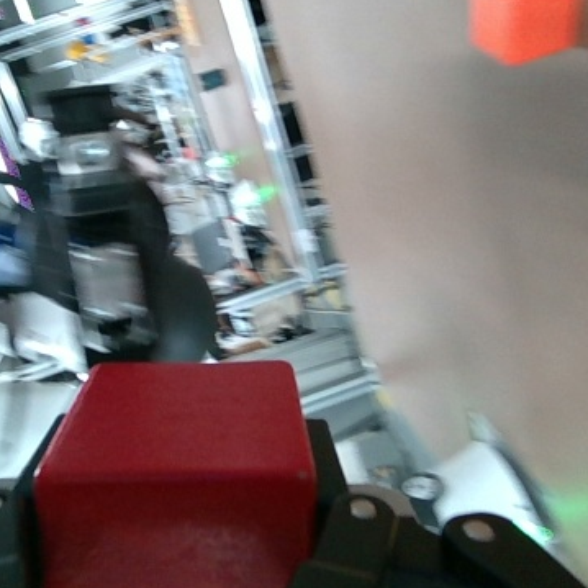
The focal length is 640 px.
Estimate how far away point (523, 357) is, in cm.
68.7
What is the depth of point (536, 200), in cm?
55.3
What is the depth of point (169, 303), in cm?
28.9
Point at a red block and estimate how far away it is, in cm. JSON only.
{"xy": [177, 485], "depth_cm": 11.4}
